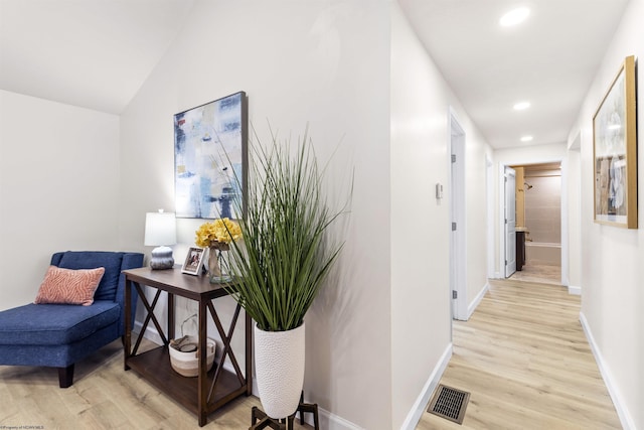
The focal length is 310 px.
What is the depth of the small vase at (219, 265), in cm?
188.1
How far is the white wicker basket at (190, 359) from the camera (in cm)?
204.2
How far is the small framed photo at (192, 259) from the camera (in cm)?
216.8
